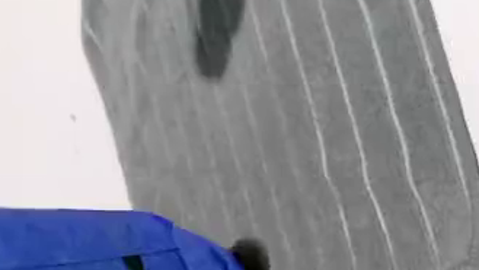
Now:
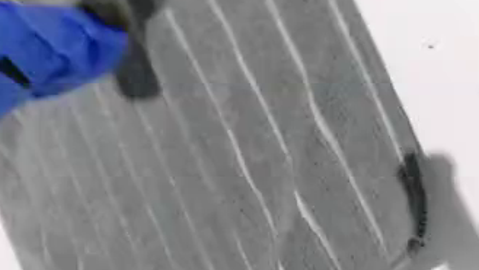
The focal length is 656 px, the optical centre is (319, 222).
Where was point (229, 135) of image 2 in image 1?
[320, 138]
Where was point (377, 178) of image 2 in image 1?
[440, 197]
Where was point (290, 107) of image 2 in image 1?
[375, 123]
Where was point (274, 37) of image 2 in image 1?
[370, 60]
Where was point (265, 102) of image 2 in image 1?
[354, 115]
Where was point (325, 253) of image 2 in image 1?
[386, 253]
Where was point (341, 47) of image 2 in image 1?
[425, 79]
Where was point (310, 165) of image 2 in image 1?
[385, 176]
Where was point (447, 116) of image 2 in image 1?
out of view
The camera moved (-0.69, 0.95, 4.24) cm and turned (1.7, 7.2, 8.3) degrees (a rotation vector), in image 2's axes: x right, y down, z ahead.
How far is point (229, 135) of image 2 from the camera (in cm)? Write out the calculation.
Same point in image 1: (320, 138)
Lens distortion: small
Without the rotation = (320, 138) rotated by (-1.7, -7.2, -8.3) degrees = (227, 164)
Shift in y = 164 - 135 = 29 px
Pixels from centre = 164 - 222 = -58 px
Depth = (focal length · move down - pixels from centre · move ahead) / shift = (656 · 0.95 - (-58) · 4.24) / 29 = (623.2 - (-245.92)) / 29 = 869.12 / 29 = 30.0 cm
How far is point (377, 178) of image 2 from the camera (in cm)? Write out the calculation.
Same point in image 1: (440, 197)
Lens distortion: small
Without the rotation = (440, 197) rotated by (-1.7, -7.2, -8.3) degrees = (353, 206)
Shift in y = 206 - 178 = 28 px
Pixels from centre = 206 - 222 = -16 px
Depth = (focal length · move down - pixels from centre · move ahead) / shift = (656 · 0.95 - (-16) · 4.24) / 28 = (623.2 - (-67.84)) / 28 = 691.04 / 28 = 24.7 cm
